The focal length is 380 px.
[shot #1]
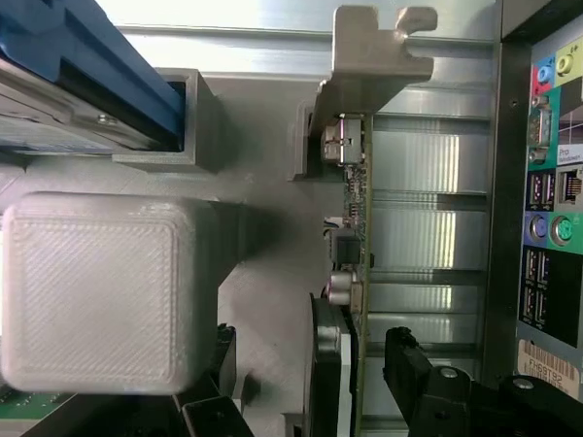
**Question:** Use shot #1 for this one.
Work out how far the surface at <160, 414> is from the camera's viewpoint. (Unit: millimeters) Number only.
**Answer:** 89

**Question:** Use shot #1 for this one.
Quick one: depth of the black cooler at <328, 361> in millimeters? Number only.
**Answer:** 118

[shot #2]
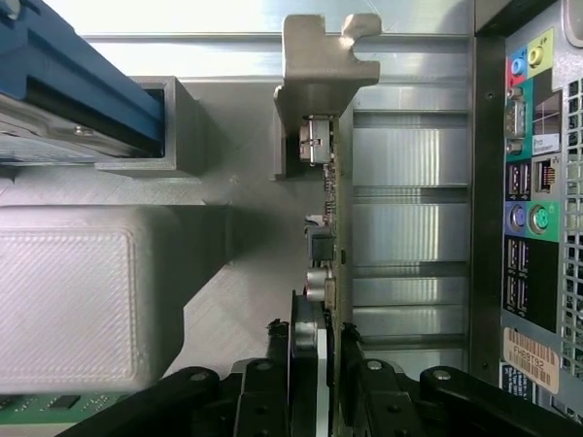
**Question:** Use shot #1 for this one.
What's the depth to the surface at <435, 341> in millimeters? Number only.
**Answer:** 201

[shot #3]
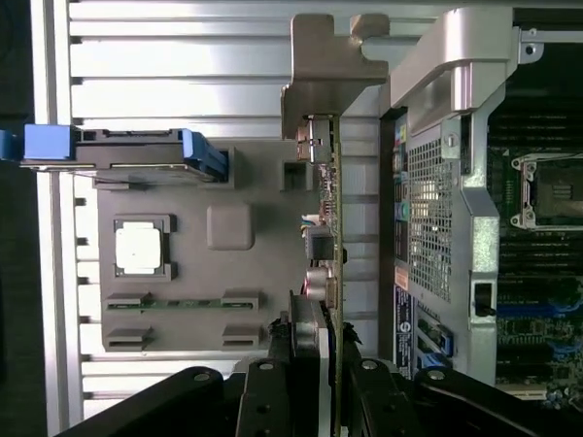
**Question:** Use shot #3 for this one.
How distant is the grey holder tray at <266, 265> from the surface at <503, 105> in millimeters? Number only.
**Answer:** 277

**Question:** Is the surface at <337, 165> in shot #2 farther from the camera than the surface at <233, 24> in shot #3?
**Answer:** Nope.

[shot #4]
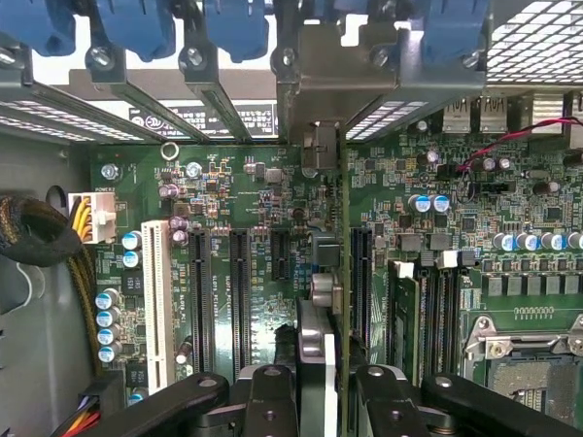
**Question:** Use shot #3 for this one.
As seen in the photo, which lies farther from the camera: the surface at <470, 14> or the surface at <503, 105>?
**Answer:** surface at <503, 105>

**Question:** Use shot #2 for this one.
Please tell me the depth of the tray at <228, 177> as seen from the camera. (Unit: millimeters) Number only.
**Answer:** 195

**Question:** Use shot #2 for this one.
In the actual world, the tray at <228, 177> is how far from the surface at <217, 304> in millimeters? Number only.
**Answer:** 66

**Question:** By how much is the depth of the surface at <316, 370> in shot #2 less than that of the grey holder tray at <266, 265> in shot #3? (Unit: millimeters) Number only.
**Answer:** 264

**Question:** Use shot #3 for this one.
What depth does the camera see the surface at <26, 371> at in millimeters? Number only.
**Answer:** 1278

